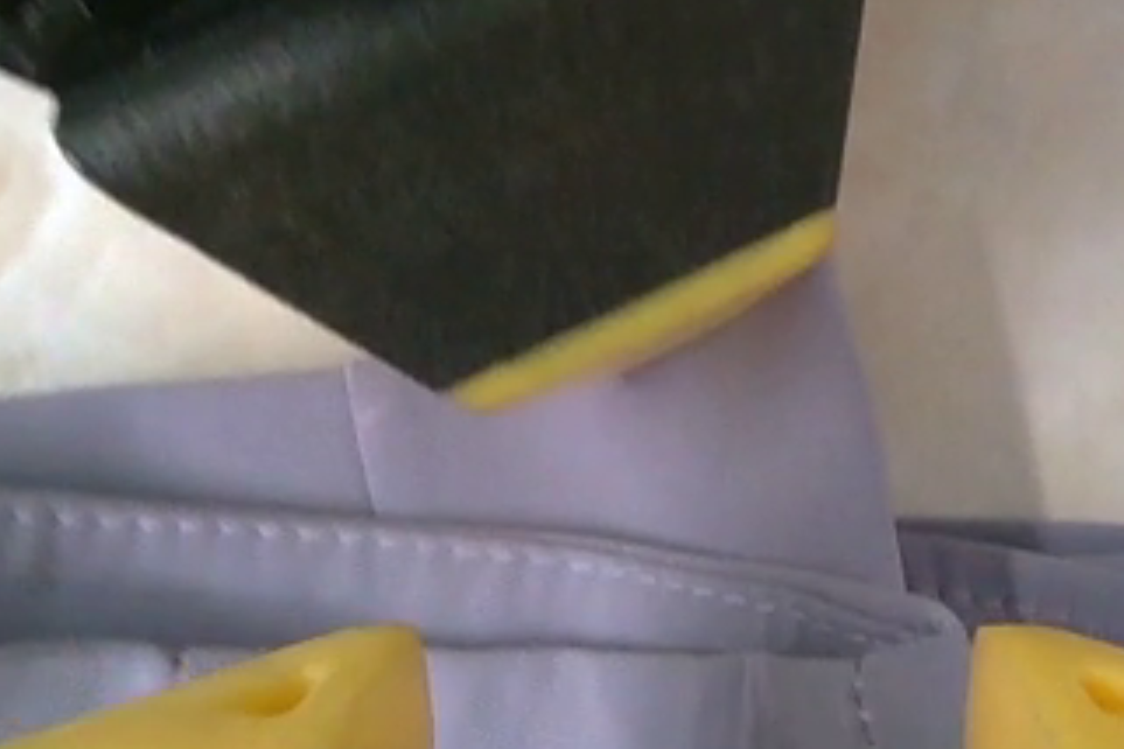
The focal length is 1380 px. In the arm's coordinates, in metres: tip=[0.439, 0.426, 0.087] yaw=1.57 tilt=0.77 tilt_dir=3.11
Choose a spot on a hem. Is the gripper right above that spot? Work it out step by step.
Hem: at (628, 589)
Going straight down, the gripper lands at: (679, 673)
Offset right in the image ≈ -0.006 m
Offset up in the image ≈ 0.009 m
Image right, in the arm's axes = (cos(yaw), sin(yaw)) = (cos(1.57), sin(1.57)) = (0.001, 1.000)
Image up, in the arm's axes = (-sin(yaw), cos(yaw)) = (-1.000, 0.001)
Move = offset right · image right + offset up · image up = -0.006 · (0.001, 1.000) + 0.009 · (-1.000, 0.001) = (-0.009, -0.006) m
Goal = tip + move = (0.439, 0.426) + (-0.009, -0.006) = (0.430, 0.420) m
Distance to move = √((-0.009)² + (-0.006)²) = 0.011 m
Lined up (within 0.02 m)? 0.011 < 0.02, so yes
